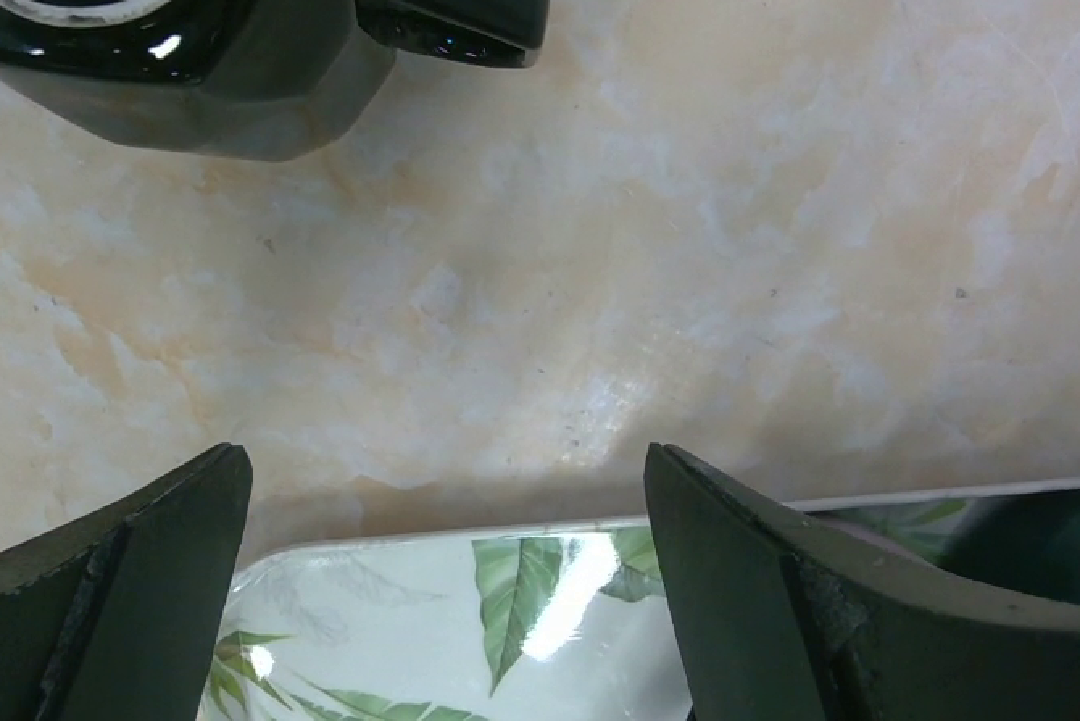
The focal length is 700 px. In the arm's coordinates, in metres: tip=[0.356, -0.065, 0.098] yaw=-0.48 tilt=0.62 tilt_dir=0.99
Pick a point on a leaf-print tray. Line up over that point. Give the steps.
Leaf-print tray: pixel (474, 645)
Going straight down, the gripper lands at: (426, 369)
Offset right in the image ≈ 0.017 m
Offset up in the image ≈ -0.103 m
Image right, in the arm's axes = (cos(yaw), sin(yaw)) = (cos(-0.48), sin(-0.48)) = (0.887, -0.462)
Image up, in the arm's axes = (-sin(yaw), cos(yaw)) = (0.462, 0.887)
Move = offset right * image right + offset up * image up = 0.017 * (0.887, -0.462) + (-0.103) * (0.462, 0.887) = (-0.033, -0.099) m
New position = tip + move = (0.356, -0.065) + (-0.033, -0.099) = (0.323, -0.164) m
Length of the move = sqrt((-0.033)^2 + (-0.099)^2) = 0.104 m
Lined up to begin with (within 0.02 m)? 0.104 >= 0.02, so no
